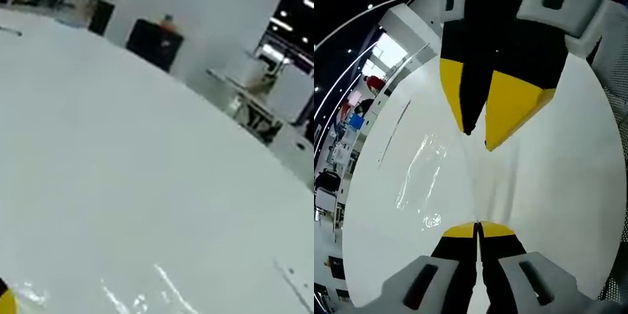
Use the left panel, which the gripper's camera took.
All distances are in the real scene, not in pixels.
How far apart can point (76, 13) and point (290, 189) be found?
209.34 inches

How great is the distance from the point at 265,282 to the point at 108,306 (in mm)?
256

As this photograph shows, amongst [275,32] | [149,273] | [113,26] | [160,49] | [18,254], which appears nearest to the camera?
[18,254]

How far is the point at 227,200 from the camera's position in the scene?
0.574 m

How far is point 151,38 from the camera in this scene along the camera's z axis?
2.521 m

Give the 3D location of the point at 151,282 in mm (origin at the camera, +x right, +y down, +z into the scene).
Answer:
(-3, 121, 309)

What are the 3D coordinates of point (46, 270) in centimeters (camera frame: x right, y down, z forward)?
(-9.2, 9.5, 25.8)

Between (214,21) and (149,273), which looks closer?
(149,273)

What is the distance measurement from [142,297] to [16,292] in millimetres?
117

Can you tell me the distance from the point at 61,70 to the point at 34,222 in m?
0.564

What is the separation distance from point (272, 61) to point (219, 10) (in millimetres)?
3480

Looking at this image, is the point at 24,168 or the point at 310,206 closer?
the point at 24,168

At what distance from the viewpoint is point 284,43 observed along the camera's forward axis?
17.856 ft

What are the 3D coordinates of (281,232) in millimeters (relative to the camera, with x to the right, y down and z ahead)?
(243, 125, 598)

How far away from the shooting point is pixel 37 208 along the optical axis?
31.9 centimetres

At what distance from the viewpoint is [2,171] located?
0.341 meters

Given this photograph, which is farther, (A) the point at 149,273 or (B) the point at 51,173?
(B) the point at 51,173

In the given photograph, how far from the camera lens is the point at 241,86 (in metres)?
2.537

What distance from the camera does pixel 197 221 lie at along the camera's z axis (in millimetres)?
458

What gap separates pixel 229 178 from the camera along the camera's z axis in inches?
26.39

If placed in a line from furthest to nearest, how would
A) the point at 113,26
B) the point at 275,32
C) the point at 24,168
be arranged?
the point at 275,32 → the point at 113,26 → the point at 24,168

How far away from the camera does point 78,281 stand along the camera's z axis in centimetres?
26.5

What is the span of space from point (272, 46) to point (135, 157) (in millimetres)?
5834
